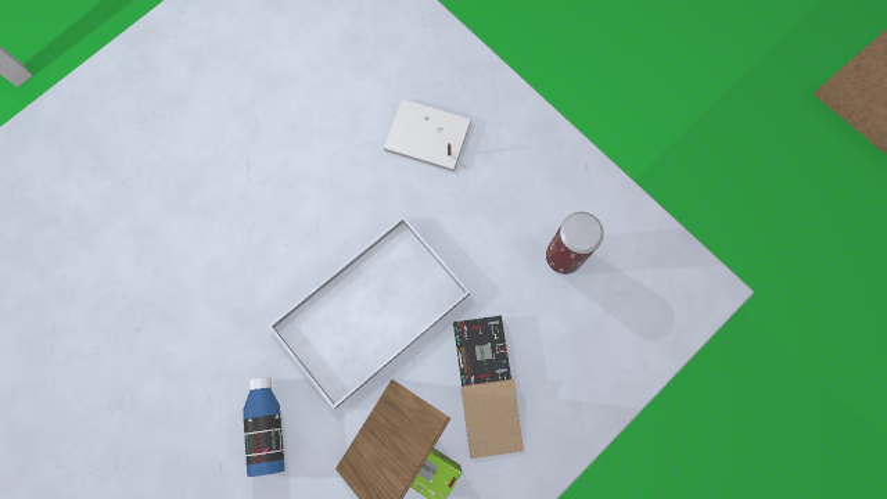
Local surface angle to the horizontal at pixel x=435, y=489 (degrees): 0 degrees
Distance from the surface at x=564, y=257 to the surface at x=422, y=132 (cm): 28.9 centimetres
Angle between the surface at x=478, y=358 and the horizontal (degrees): 0 degrees
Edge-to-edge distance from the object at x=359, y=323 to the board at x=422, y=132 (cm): 9.1 centimetres
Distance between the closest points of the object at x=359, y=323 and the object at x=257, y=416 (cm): 3.8 centimetres
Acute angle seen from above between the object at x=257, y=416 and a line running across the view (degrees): 82 degrees
